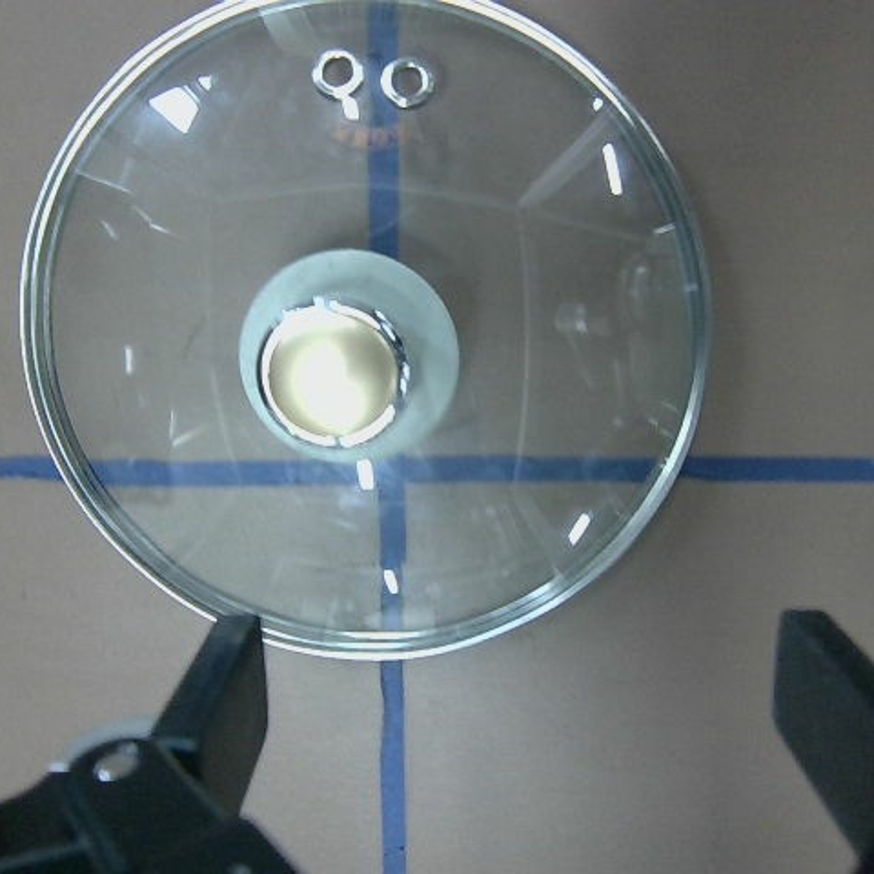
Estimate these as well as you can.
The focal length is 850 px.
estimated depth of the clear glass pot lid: 23.6 centimeters
